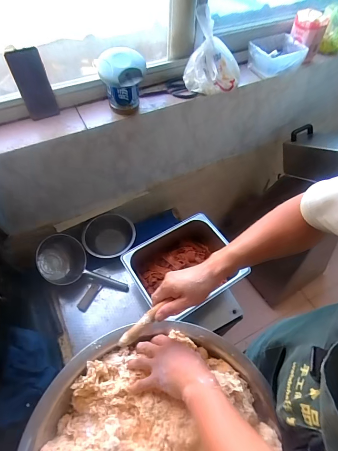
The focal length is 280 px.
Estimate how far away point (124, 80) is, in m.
0.70
